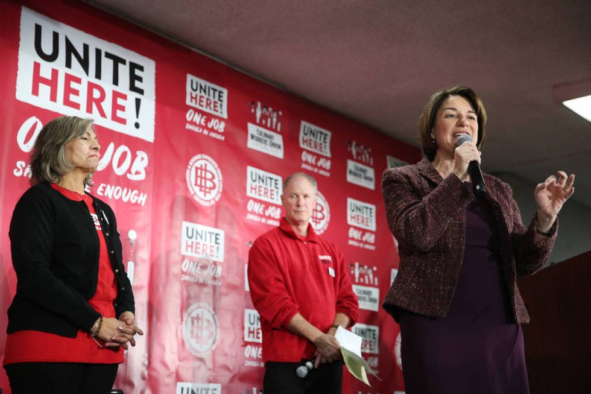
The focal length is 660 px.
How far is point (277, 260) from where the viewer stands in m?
3.41

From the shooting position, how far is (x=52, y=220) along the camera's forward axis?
96.3 inches

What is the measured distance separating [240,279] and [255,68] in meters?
1.55

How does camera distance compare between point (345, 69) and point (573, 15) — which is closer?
point (573, 15)

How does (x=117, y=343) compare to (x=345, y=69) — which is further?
(x=345, y=69)

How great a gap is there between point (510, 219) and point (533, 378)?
223 centimetres

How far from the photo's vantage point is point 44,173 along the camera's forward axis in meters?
2.61

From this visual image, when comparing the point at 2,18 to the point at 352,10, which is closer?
the point at 2,18

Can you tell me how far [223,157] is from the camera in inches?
178

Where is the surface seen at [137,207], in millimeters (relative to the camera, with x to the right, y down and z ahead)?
(-934, 64, 3881)

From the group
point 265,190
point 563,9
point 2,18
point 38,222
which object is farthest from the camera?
point 265,190

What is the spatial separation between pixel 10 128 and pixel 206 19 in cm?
143

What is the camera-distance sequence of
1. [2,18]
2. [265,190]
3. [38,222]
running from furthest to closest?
[265,190] > [2,18] > [38,222]

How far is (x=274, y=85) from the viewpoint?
16.8 ft

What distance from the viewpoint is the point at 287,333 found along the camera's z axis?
3.27 m

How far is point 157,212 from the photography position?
399 cm

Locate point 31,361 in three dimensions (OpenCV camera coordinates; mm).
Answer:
(-894, 556, 2230)

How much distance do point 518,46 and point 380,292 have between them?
7.75ft

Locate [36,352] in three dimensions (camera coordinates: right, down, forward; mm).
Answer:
(-878, 527, 2230)

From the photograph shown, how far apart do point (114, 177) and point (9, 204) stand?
2.12 feet

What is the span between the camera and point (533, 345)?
3736mm

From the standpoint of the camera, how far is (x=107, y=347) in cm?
241

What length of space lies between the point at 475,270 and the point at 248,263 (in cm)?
198
